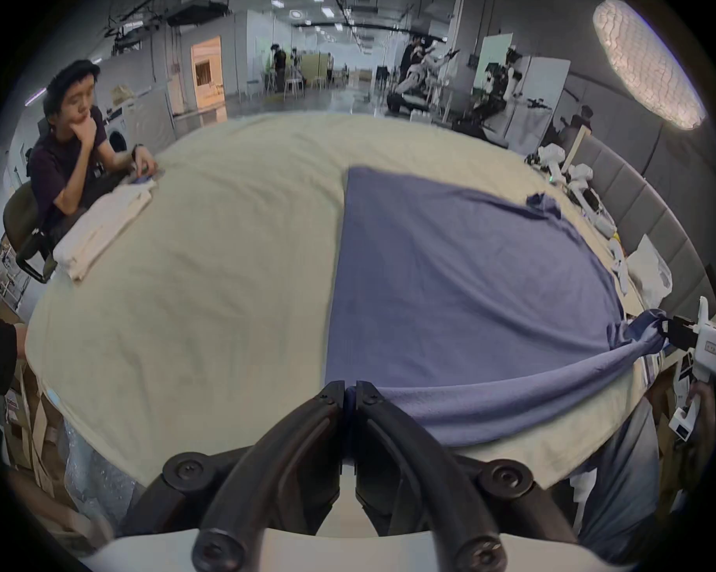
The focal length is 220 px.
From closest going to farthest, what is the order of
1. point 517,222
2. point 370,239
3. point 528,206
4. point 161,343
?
point 161,343, point 370,239, point 517,222, point 528,206

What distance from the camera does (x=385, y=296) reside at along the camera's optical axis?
0.728 feet

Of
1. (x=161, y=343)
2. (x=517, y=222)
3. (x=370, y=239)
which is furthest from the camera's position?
(x=517, y=222)

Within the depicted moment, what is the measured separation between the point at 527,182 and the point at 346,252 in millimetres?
722

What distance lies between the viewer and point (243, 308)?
197 mm

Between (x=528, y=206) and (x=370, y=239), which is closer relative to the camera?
(x=370, y=239)

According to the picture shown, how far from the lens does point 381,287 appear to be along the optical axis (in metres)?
0.227

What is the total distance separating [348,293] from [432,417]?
0.136m

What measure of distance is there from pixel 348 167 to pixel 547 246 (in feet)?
1.382

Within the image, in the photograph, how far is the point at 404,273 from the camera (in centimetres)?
24.2

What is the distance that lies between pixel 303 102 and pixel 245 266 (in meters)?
4.705

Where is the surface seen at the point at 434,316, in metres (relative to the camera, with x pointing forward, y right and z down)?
(0.213, 0.077, 0.030)

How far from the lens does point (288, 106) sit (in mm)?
3050

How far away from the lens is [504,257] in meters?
0.283

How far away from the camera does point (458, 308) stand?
22.1cm

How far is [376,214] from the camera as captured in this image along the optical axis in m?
0.299

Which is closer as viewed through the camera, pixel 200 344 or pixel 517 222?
pixel 200 344

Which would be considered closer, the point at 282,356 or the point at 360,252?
the point at 282,356

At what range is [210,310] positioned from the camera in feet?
0.625

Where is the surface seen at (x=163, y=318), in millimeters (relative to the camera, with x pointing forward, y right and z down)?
(175, -209, 33)

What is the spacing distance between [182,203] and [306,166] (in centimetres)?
24.2

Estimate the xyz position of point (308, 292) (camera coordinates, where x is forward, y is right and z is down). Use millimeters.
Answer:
(215, -49, 7)

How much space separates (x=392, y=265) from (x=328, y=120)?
69.3cm
